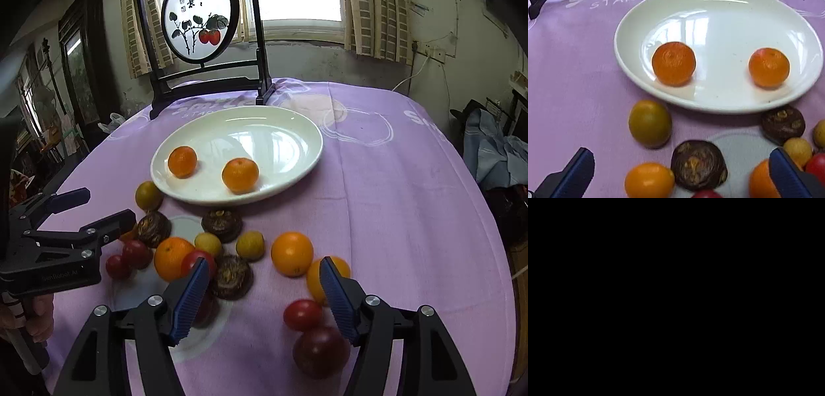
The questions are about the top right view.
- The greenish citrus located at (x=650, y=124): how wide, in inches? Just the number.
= 1.5
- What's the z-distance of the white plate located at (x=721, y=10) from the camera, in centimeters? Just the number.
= 33.2
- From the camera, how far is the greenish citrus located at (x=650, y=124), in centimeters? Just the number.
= 18.2
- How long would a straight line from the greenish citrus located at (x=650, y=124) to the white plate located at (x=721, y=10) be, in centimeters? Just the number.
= 23.1
